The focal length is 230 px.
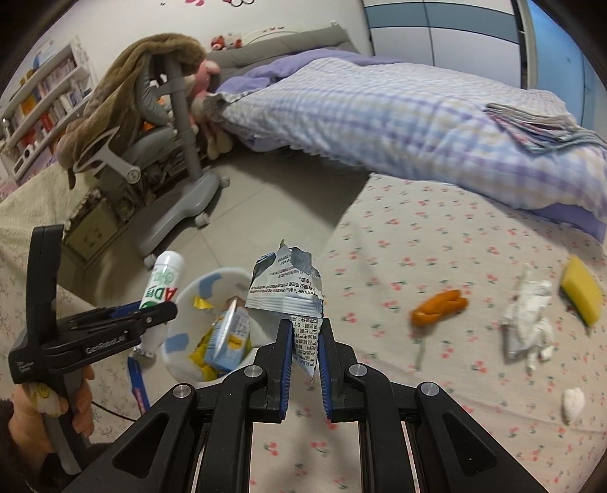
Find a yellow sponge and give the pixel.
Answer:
(582, 290)

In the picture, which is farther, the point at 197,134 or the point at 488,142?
the point at 197,134

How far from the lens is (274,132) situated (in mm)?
795

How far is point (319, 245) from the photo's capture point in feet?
2.457

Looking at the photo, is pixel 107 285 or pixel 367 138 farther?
pixel 107 285

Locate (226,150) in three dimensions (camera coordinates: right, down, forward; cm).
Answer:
(-51.7, -76.2, 133.4)

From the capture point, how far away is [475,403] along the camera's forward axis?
14.6 cm

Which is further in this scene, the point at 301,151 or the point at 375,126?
the point at 301,151

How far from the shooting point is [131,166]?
0.630m

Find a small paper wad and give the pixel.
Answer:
(573, 402)

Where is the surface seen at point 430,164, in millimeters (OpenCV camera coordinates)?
(238, -196, 369)

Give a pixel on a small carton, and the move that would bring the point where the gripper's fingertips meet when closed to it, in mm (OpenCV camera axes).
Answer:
[230,338], offset (-116, 72, 205)

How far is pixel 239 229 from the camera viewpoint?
35.44 inches

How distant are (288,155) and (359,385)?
4.301 feet

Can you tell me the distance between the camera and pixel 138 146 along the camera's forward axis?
637 millimetres

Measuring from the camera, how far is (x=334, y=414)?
6.2 centimetres

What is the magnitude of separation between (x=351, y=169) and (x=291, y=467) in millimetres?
968

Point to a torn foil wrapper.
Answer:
(288, 288)

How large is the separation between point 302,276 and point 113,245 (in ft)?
5.496

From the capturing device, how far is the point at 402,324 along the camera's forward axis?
217mm

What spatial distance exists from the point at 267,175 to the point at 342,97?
692mm
